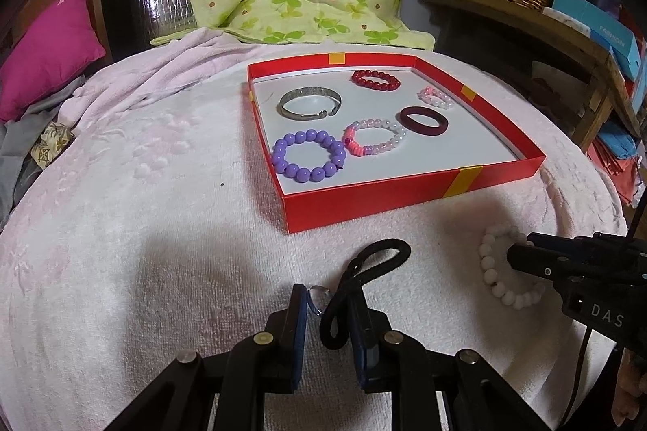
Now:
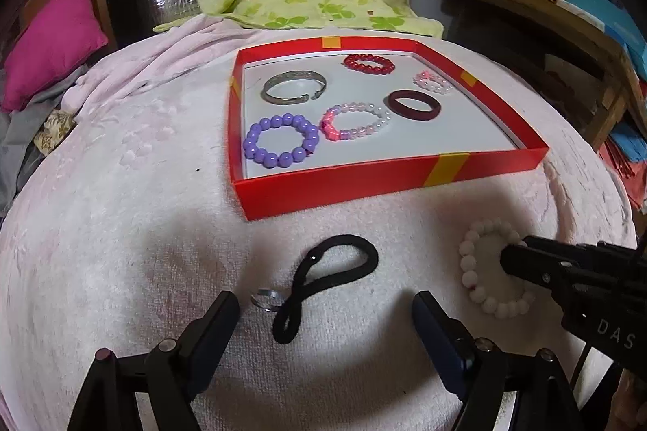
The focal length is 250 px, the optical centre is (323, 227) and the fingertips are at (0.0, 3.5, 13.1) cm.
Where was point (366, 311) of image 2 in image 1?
[407, 310]
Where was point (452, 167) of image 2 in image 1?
[467, 179]
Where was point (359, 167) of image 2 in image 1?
[390, 181]
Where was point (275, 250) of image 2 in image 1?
[319, 262]
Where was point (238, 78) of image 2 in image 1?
[253, 93]
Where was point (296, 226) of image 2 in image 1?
[335, 237]
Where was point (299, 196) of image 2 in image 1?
[337, 209]
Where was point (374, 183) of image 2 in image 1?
[403, 196]
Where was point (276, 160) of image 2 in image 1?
[309, 175]
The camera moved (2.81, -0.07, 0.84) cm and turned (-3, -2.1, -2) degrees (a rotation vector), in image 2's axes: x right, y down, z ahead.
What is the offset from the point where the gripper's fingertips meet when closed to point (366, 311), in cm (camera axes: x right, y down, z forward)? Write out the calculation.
In image 1: (407, 310)
Lens distortion: too large to triangulate
Depth by eye ≈ 11.5 cm
Right of the camera ≈ 2.1 cm
Down from the camera ≈ 4.1 cm
Offset = (right, down, depth) − fingertips = (2.1, 4.1, 11.5) − (0.0, 3.5, 13.1) = (2.1, 0.6, -1.6) cm
Between the fingers? maybe
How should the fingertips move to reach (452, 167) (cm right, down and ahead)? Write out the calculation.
In image 1: (467, 179)
Lens distortion: too large to triangulate
Depth by eye ≈ 14.1 cm
Right of the camera ≈ 8.2 cm
Down from the camera ≈ -3.8 cm
Offset = (right, down, depth) − fingertips = (8.2, -3.8, 14.1) − (0.0, 3.5, 13.1) = (8.2, -7.3, 1.0) cm
Between the fingers? no
